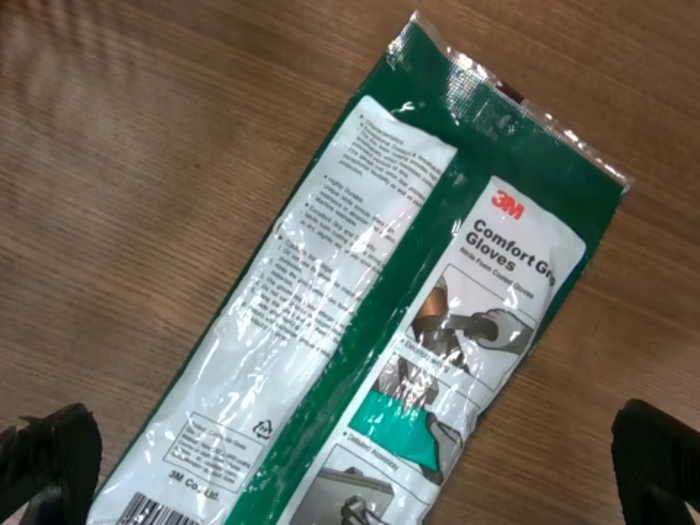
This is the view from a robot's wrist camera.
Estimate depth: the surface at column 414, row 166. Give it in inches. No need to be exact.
9 in
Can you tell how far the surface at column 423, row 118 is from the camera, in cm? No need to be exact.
23 cm
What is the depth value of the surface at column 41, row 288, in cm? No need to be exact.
21 cm
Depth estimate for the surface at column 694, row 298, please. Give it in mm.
243 mm
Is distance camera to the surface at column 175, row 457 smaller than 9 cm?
no
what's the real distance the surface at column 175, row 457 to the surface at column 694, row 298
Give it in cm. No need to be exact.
27 cm
